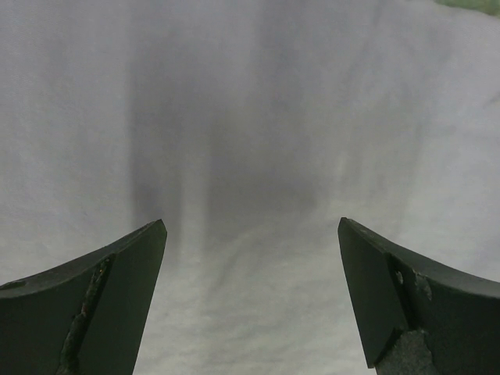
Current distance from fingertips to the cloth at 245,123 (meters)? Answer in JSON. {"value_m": 0.051}
